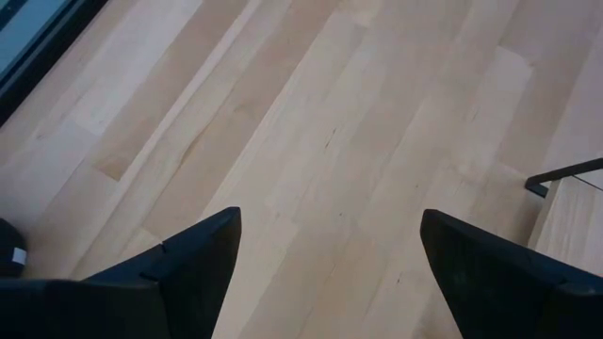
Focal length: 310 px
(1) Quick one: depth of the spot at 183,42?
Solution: 35.4 cm
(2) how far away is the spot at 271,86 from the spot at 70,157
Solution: 23.0 cm
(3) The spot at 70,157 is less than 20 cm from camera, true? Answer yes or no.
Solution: No
